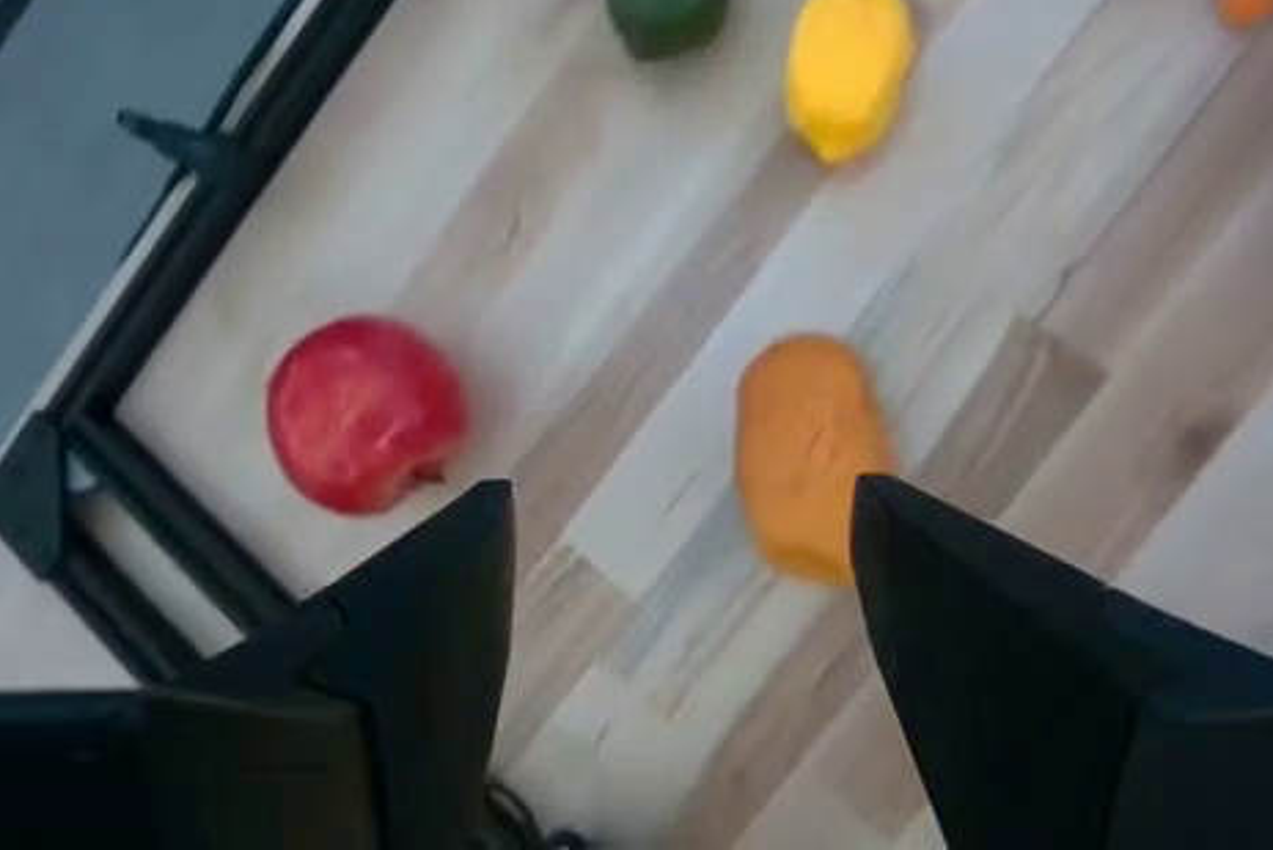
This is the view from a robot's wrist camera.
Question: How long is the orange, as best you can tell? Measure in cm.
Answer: 8.8 centimeters

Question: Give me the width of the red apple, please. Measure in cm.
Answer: 7.9 centimeters

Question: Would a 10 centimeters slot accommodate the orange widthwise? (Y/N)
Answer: Y

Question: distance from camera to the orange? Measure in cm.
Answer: 31.1 centimeters

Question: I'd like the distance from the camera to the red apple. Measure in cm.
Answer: 34.3 centimeters

